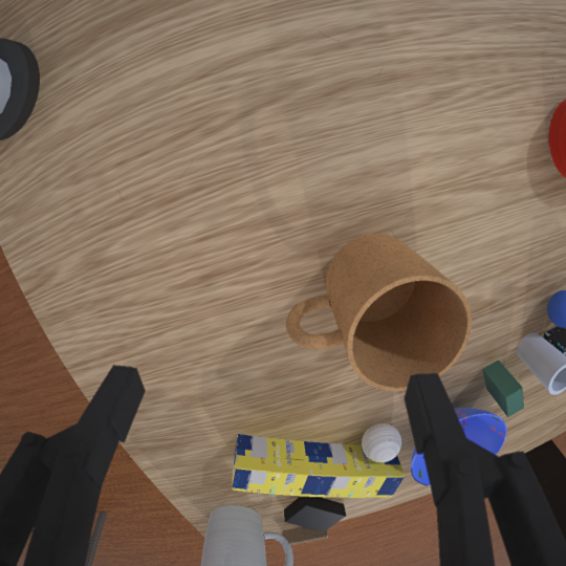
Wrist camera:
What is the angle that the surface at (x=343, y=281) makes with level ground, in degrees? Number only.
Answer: 89
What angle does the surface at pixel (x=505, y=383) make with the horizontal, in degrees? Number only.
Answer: 90
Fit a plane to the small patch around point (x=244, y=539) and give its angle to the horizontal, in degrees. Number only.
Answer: 87
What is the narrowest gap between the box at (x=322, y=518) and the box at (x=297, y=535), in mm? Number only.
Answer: 9
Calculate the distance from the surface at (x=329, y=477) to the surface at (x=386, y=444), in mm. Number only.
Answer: 66
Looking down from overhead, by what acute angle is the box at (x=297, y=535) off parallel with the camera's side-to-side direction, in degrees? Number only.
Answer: 16
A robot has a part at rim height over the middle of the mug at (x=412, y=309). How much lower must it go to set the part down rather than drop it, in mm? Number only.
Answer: 93
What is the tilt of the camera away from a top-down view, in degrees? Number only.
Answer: 23
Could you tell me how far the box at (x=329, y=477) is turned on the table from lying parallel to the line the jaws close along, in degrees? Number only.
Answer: 12
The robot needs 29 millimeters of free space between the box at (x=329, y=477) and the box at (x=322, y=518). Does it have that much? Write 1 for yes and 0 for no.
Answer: 1
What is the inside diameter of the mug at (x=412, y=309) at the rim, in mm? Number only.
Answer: 78
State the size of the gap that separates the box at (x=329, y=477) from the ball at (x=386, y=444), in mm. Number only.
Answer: 5
